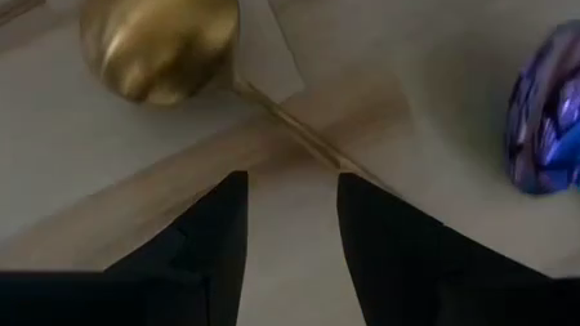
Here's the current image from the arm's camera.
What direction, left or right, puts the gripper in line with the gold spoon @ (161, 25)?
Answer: Left.
